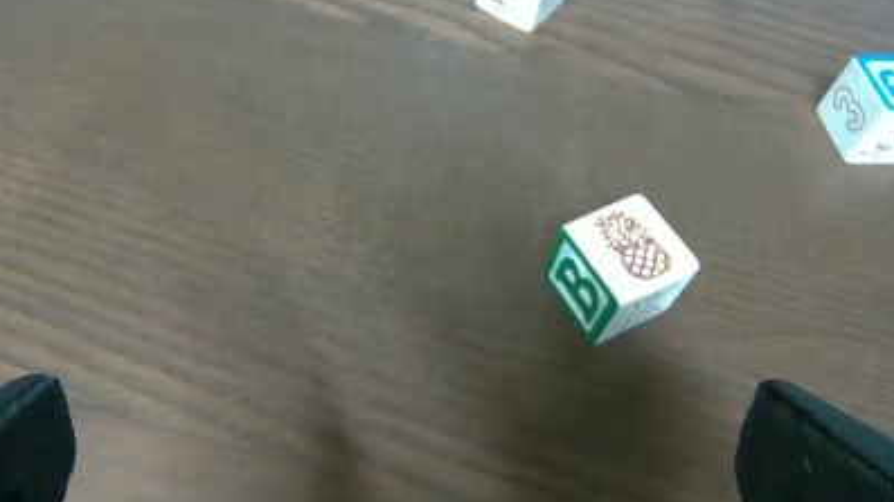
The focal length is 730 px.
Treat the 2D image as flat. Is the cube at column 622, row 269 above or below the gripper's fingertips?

Above.

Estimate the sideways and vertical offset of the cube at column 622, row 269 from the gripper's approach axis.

Right 6.4 cm, down 4.8 cm.

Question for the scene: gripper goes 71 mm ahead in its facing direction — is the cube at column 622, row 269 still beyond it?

Yes.

